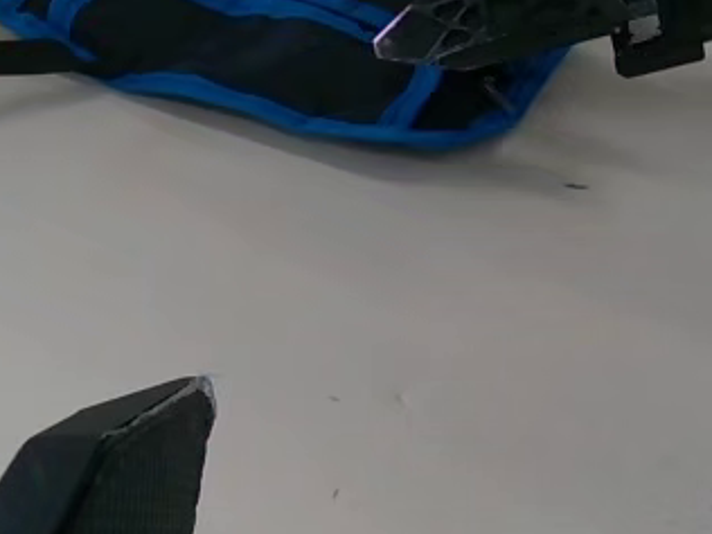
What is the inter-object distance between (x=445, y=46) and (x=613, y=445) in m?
0.147

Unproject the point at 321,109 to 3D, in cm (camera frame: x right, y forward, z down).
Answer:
(-1.2, 32.7, -5.7)

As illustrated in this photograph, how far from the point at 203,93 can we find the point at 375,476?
17.3cm

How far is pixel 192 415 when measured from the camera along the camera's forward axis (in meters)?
0.097

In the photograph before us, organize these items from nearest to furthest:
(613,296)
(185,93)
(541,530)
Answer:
(541,530) < (613,296) < (185,93)

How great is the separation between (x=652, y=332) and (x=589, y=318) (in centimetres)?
1.9

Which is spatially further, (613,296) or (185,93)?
(185,93)

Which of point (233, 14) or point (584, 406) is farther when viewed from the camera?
point (233, 14)

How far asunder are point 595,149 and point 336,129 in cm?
9.7

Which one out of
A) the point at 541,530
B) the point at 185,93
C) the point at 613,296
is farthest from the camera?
the point at 185,93

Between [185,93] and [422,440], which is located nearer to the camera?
[422,440]

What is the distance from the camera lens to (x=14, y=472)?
75 millimetres

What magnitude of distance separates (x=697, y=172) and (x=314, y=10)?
16.6cm

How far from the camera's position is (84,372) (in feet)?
0.812

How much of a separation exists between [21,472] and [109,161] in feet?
0.850

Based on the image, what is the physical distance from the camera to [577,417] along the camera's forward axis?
9.37 inches

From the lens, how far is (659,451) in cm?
22.9

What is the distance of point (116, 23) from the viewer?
368 mm

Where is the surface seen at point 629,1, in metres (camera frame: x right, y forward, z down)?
(0.087, 0.280, -0.085)

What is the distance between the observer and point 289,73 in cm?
34.0

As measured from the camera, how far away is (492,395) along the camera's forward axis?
24.3 cm

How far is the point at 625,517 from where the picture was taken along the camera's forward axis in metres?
0.214

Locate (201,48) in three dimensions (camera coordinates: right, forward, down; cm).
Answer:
(-6.0, 36.0, -8.6)
